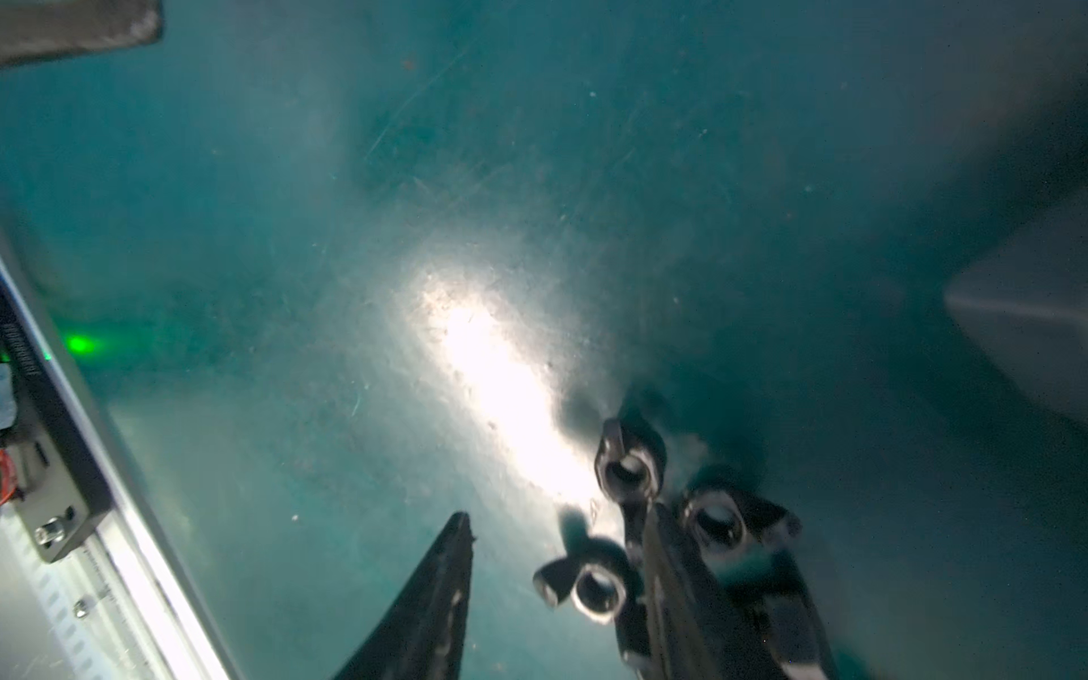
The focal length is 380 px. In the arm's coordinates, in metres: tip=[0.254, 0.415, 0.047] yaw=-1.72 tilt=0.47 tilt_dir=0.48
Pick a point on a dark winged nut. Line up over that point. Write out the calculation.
Dark winged nut: pixel (588, 582)
Where the gripper would land: (585, 487)
Offset right in the picture ≈ 0.002 m
Offset up in the picture ≈ -0.029 m
Picture right, in the arm's axes = (cos(yaw), sin(yaw)) = (cos(-1.72), sin(-1.72)) = (-0.149, -0.989)
Picture up, in the arm's axes = (-sin(yaw), cos(yaw)) = (0.989, -0.149)
Move = offset right × picture right + offset up × picture up = 0.002 × (-0.149, -0.989) + (-0.029) × (0.989, -0.149) = (-0.029, 0.002) m
Goal = tip + move = (0.254, 0.415) + (-0.029, 0.002) = (0.225, 0.417) m
Distance to move = √((-0.029)² + 0.002²) = 0.029 m
Lined up before the move (within 0.02 m)? 0.029 ≥ 0.02, so no
